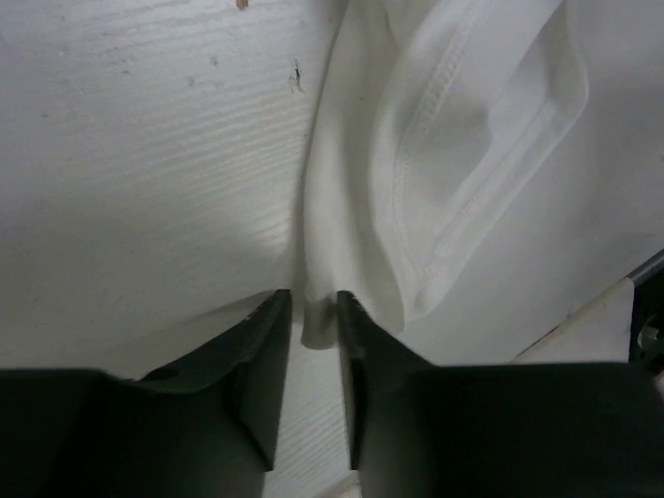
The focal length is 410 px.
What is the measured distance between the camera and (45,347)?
12.1cm

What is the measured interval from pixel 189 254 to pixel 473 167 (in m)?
0.120

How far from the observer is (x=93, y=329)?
0.126 metres

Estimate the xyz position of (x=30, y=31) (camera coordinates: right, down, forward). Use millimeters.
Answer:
(-74, -56, 101)

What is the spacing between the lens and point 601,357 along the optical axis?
0.958 ft

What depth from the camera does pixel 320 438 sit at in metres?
0.184

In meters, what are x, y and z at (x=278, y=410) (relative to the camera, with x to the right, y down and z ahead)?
(-0.015, 0.049, 0.128)

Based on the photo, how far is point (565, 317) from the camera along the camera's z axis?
0.261m

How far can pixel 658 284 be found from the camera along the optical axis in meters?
0.305

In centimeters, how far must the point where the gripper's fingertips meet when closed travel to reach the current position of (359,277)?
2.3

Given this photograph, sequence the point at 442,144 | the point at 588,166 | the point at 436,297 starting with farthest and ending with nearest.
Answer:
1. the point at 588,166
2. the point at 436,297
3. the point at 442,144

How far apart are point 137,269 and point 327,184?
69 mm

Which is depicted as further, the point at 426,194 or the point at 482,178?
the point at 482,178

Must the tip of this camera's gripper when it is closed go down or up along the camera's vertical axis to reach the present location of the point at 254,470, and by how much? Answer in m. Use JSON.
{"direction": "down", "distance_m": 0.031}

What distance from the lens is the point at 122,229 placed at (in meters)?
0.123

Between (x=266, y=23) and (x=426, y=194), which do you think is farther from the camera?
(x=426, y=194)

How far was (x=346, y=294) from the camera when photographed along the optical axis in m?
0.136

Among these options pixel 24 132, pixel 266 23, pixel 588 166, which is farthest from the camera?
pixel 588 166

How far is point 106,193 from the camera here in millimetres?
118

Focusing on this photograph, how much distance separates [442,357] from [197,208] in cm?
14.7

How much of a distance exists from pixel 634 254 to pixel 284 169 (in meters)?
0.276

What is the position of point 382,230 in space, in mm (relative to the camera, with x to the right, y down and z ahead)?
(22, -9, 152)

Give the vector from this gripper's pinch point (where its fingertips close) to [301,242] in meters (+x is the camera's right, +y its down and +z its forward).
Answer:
(-0.004, -0.021, 0.004)

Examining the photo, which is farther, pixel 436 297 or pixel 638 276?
pixel 638 276

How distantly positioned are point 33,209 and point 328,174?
0.089m

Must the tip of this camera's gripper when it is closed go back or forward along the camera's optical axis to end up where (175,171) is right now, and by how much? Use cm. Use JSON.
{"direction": "back", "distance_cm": 2.4}

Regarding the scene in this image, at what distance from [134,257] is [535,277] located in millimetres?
211
